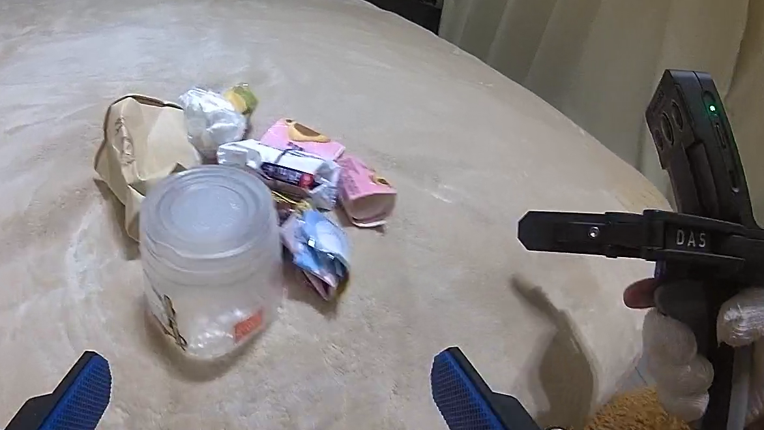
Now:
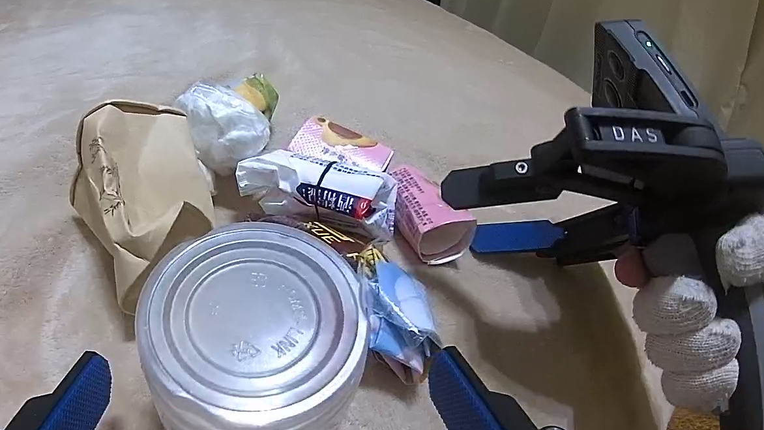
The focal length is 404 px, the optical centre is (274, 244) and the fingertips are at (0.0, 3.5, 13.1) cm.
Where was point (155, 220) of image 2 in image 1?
[155, 172]
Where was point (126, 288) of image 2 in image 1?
[132, 216]
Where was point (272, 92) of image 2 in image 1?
[252, 98]
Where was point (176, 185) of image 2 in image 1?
[172, 155]
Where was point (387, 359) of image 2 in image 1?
[307, 274]
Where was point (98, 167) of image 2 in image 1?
[120, 137]
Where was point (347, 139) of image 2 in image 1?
[307, 136]
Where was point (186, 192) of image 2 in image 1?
[178, 158]
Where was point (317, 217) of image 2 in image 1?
[275, 188]
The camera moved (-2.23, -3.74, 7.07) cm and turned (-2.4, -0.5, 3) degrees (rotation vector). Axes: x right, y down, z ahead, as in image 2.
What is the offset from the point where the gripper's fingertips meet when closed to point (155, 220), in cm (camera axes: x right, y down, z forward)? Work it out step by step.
Match in image 1: (155, 172)
Lens distortion: small
Corrected for the turn = (155, 172) rotated by (2.4, 0.5, -3) degrees = (154, 161)
Disparity in y = 161 - 220 = -59 px
Pixels from centre = 161 - 244 = -83 px
Depth = (focal length * move down - pixels from centre * move ahead) / disparity = (404 * (-3.74) - (-83) * 7.07) / (-59) = (-1510.96 - (-586.81)) / (-59) = -924.15 / (-59) = 15.7 cm
Right of the camera = (x - centre x) * depth / focal length = (155 - 274) * 15.7 / 404 = -4.6 cm
Down from the camera = (y - centre y) * depth / focal length = (220 - 244) * 15.7 / 404 = -0.9 cm
From the fingertips = (right, down, depth) - fingertips = (-4.6, -0.9, 15.7) - (0.0, 3.5, 13.1) = (-4.6, -4.4, 2.6) cm
Between the fingers? no
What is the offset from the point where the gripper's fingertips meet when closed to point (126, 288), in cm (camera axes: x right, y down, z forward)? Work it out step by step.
Match in image 1: (132, 216)
Lens distortion: small
Corrected for the turn = (132, 216) rotated by (2.4, 0.5, -3) degrees = (134, 206)
Disparity in y = 206 - 288 = -82 px
Pixels from centre = 206 - 244 = -38 px
Depth = (focal length * move down - pixels from centre * move ahead) / disparity = (404 * (-3.74) - (-38) * 7.07) / (-82) = (-1510.96 - (-268.66)) / (-82) = -1242.3 / (-82) = 15.1 cm
Right of the camera: about -5.8 cm
Down from the camera: about 1.7 cm
From the fingertips = (right, down, depth) - fingertips = (-5.8, 1.7, 15.1) - (0.0, 3.5, 13.1) = (-5.8, -1.8, 2.0) cm
Between the fingers? no
